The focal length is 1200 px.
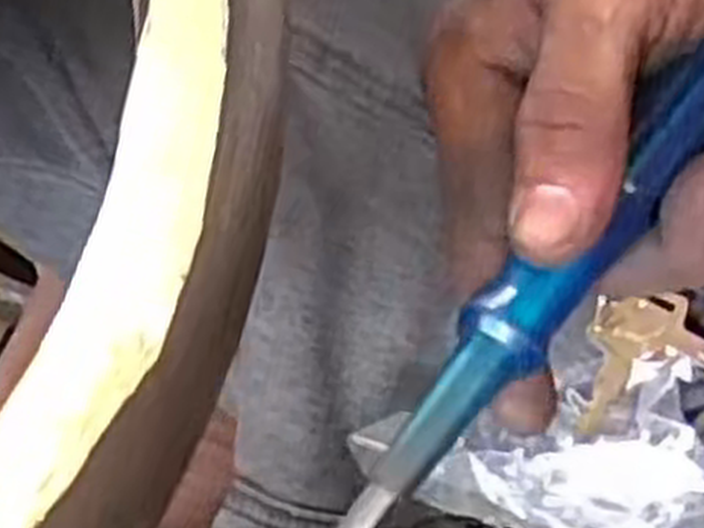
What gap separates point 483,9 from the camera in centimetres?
28.3

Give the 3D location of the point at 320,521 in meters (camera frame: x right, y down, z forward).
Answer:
(-0.011, 0.087, 0.410)

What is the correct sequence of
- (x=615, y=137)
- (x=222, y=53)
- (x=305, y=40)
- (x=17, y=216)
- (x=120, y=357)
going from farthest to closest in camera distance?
1. (x=17, y=216)
2. (x=305, y=40)
3. (x=615, y=137)
4. (x=222, y=53)
5. (x=120, y=357)

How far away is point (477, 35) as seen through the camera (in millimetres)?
284

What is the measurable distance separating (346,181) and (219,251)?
0.748 ft

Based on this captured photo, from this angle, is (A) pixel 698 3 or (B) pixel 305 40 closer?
(A) pixel 698 3

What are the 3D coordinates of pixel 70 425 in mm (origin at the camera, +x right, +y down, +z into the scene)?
(-39, 22, 163)

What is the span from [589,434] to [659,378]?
0.03m

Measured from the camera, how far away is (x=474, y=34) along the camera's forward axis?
284 millimetres

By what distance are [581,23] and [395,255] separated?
172mm

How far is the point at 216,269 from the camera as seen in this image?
184 mm

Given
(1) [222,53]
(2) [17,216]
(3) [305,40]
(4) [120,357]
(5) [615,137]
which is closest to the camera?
(4) [120,357]

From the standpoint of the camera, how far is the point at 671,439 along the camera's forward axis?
379mm

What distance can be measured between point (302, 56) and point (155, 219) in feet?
0.72

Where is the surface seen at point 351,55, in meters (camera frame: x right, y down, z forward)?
(0.000, -0.070, 0.400)

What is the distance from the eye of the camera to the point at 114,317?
0.17 meters

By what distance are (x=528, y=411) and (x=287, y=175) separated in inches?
5.91

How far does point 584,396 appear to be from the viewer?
1.348 ft

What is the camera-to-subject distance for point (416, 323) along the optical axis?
1.380ft

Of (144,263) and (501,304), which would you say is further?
(501,304)

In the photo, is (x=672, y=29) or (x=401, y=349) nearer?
(x=672, y=29)

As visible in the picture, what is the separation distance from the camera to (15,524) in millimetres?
153

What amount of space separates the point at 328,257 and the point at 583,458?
0.351 feet
